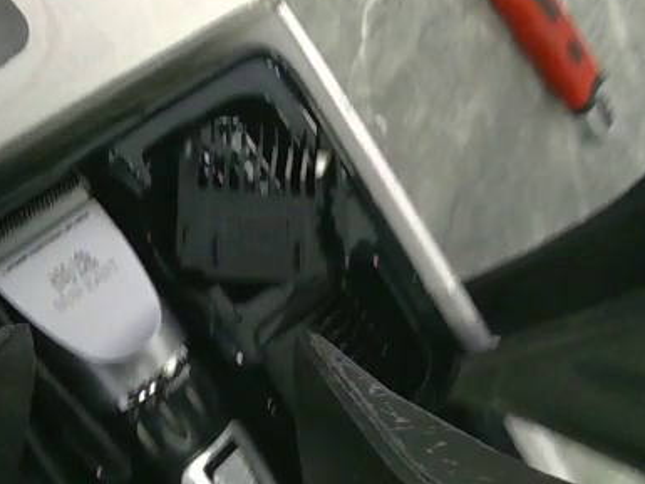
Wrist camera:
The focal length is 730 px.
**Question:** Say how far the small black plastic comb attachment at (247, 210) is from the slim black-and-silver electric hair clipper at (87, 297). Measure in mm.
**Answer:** About 55 mm, straight-line.

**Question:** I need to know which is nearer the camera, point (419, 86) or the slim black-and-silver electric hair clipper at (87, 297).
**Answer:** The slim black-and-silver electric hair clipper at (87, 297) is nearer the lens.

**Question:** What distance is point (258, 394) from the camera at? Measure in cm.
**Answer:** 21.1 cm.

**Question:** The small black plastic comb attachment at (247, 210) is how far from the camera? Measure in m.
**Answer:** It's about 0.214 m away.

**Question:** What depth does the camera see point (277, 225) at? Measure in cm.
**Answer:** That's 21.9 cm.

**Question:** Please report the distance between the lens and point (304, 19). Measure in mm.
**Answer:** Its depth is about 315 mm.

